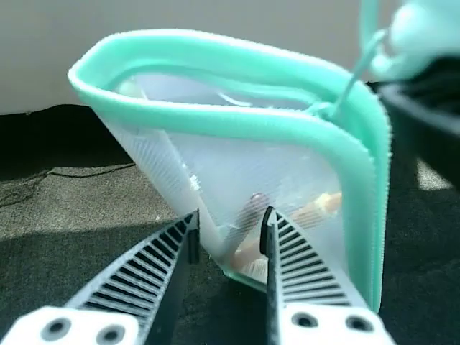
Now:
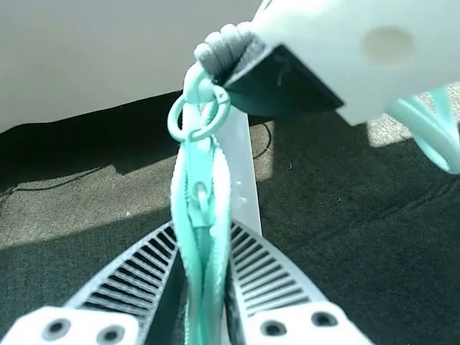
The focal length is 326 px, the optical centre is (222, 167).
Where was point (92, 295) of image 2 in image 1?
on the gripper
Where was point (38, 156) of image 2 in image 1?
[76, 141]
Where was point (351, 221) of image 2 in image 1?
[389, 268]
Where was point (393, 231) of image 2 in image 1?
[431, 287]
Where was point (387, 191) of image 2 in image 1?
[431, 242]
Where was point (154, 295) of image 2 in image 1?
on the gripper
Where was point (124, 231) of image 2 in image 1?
hidden
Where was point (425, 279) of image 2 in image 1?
out of view
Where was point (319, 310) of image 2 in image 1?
on the gripper
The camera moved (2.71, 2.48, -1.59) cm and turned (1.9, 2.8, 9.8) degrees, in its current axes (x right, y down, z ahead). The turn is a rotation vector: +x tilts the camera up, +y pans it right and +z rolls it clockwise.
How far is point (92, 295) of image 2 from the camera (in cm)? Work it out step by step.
Same point in image 1: it moves with the camera, so can't triangulate
Estimated depth ≈ 8.3 cm
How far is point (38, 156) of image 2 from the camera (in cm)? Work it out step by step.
Same point in image 1: (76, 141)
Lens distortion: small
With the camera's turn undone = (76, 141) rotated by (-1.9, -2.8, -9.8) degrees = (55, 178)
Parallax in y = 178 - 156 = 22 px
Pixels from centre = 178 - 167 = 11 px
Depth = (focal length × move down - pixels from centre × move ahead) / parallax = (326 × 2.48 - 11 × (-1.59)) / 22 = (808.48 - (-17.49)) / 22 = 825.97 / 22 = 37.5 cm
